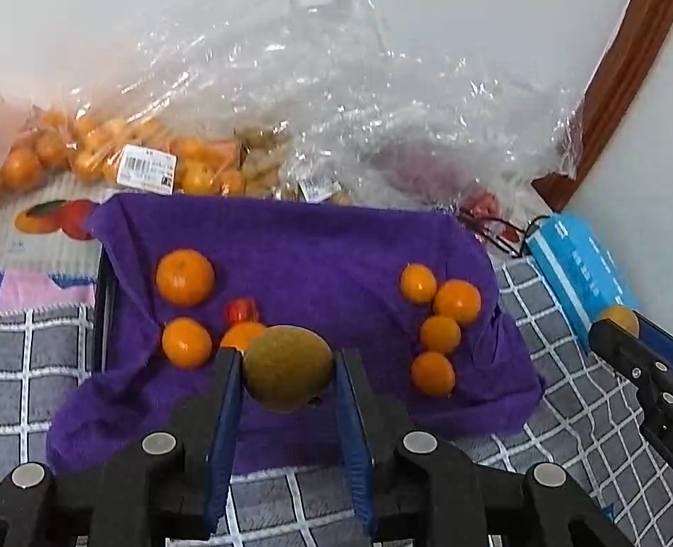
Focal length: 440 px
Need depth of pixel (x=15, y=231) from the camera. Measure in centimetres.
28.5
Is pixel (x=651, y=259) in excess of 26 centimetres from the lens? Reply YES or NO.
YES
Camera distance of pixel (x=432, y=325)? Measure in centimetres.
34.2
